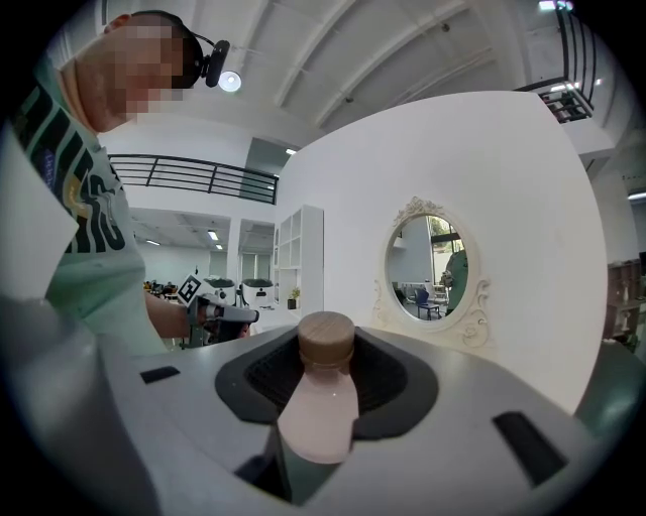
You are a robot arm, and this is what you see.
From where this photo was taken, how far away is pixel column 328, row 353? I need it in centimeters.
It's roughly 8.6 cm from the lens.

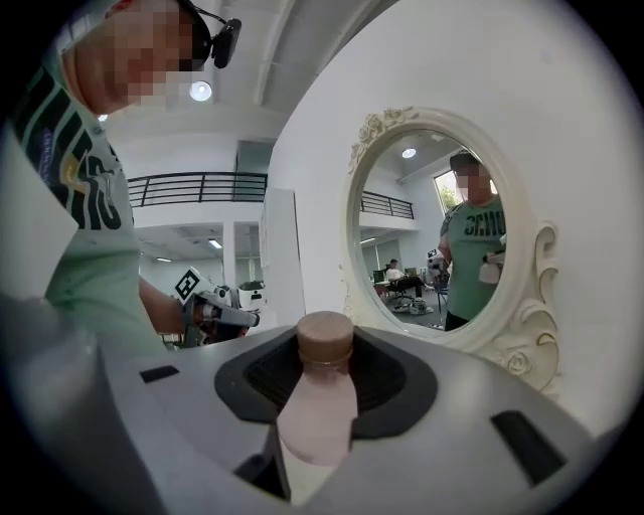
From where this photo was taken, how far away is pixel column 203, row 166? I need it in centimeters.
It's roughly 304.5 cm from the lens.

